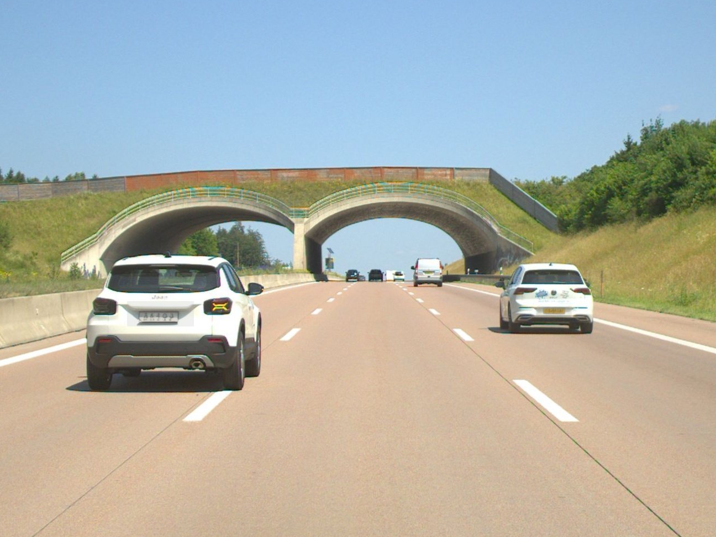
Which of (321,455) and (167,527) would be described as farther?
(321,455)

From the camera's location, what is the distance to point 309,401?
19730mm

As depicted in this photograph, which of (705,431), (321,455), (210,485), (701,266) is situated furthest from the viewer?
(701,266)

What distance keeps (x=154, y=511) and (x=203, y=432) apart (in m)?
5.09

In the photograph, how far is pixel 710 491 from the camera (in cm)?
1249

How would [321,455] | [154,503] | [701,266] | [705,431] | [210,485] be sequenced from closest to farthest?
[154,503], [210,485], [321,455], [705,431], [701,266]

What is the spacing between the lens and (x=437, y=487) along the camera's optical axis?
12588mm

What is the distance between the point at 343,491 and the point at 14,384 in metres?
11.0

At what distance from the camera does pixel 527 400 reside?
2046 cm

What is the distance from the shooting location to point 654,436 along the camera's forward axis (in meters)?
16.3

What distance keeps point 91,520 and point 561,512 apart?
2.76 m

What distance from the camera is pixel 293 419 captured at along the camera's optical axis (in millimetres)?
17931

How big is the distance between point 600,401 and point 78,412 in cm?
551

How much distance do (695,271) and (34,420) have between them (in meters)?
60.3

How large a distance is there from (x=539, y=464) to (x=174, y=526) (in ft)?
13.4

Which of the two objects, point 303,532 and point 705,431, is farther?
point 705,431

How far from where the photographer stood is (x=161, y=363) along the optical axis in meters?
19.1

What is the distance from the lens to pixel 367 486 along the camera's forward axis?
1271 centimetres

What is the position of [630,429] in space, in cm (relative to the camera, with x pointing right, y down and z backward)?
(244, 143, -1689)

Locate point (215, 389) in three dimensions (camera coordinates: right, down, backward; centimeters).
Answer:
(-162, 137, -2159)

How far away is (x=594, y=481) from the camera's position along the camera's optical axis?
508 inches

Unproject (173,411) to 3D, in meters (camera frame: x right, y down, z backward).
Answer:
(-1.81, 1.40, -18.61)

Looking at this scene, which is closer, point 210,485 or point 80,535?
point 80,535
